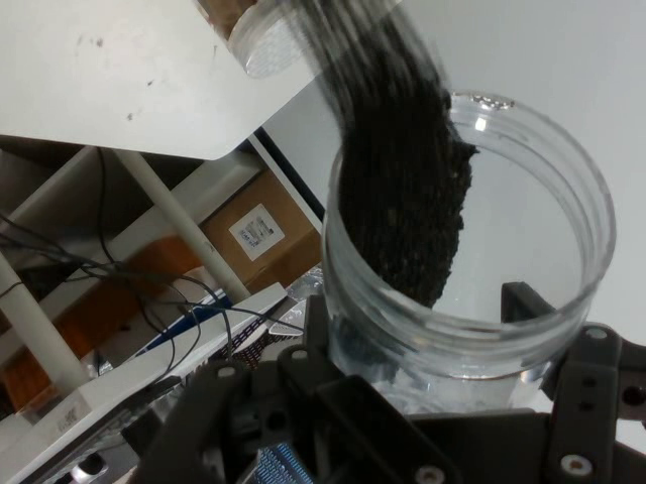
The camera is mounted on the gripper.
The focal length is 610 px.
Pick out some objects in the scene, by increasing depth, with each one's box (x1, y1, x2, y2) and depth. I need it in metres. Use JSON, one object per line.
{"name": "clear plastic container", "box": [196, 0, 302, 79], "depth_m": 0.338}
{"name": "brown cardboard box", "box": [202, 170, 321, 292], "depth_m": 1.398}

